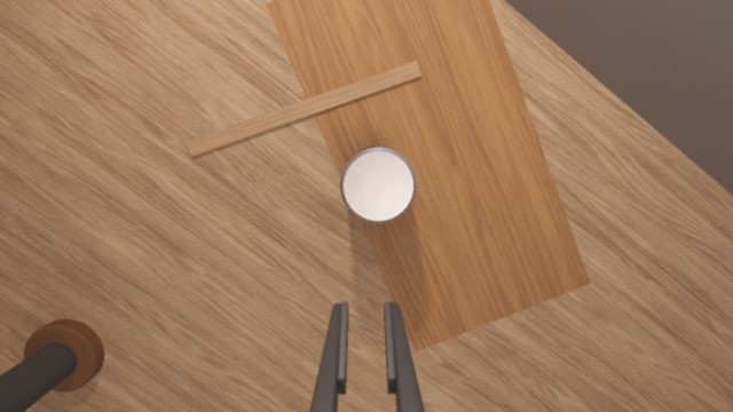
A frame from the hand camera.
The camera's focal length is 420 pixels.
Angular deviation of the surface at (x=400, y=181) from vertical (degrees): 90
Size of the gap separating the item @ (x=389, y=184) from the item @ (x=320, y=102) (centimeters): 5.7
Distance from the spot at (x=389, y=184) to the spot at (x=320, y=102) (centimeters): 15.7
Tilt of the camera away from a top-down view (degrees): 9
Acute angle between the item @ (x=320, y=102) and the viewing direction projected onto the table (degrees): 71
